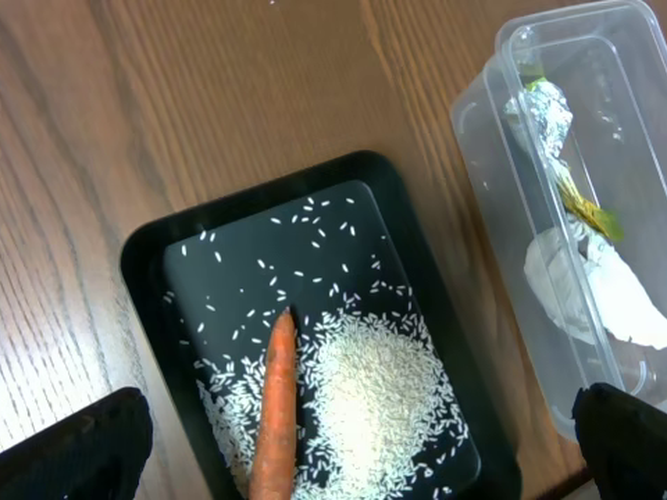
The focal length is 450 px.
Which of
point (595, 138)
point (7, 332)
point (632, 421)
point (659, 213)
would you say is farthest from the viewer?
point (595, 138)

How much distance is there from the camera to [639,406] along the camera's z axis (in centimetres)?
7.6

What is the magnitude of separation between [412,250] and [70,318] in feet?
0.78

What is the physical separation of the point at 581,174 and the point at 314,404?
0.30 meters

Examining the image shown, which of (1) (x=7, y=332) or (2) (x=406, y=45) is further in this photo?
(2) (x=406, y=45)

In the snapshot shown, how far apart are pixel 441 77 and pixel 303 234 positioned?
6.94 inches

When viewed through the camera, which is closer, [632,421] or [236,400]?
[632,421]

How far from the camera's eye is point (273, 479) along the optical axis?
29.2cm

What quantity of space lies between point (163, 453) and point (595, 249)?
0.35 m

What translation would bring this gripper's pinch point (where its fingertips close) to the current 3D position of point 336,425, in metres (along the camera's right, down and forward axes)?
(-0.002, 0.091, 0.227)

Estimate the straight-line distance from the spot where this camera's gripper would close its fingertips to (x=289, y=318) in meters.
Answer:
0.23

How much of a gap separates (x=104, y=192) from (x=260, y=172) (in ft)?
0.34

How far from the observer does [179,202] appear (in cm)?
31.9

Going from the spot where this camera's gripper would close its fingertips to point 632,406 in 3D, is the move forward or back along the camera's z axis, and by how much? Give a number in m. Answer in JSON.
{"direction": "back", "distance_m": 0.019}

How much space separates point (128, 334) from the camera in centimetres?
30.4

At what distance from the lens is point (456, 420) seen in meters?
0.34

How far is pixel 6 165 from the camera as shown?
0.30 metres

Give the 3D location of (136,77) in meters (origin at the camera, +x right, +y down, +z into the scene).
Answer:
(-0.138, -0.122, 0.324)

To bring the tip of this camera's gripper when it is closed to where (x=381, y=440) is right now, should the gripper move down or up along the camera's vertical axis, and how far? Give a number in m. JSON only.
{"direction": "down", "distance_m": 0.105}

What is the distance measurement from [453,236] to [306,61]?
0.584ft

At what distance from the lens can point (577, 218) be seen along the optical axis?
34.5cm

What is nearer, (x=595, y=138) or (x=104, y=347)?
(x=104, y=347)

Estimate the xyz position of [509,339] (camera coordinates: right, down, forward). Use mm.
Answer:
(142, 72, 356)

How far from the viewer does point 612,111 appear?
343 mm

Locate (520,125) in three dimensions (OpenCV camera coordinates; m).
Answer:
(0.118, -0.078, 0.277)

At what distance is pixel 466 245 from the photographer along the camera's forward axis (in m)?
0.36

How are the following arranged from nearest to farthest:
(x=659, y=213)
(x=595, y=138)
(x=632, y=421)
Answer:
(x=632, y=421) < (x=659, y=213) < (x=595, y=138)
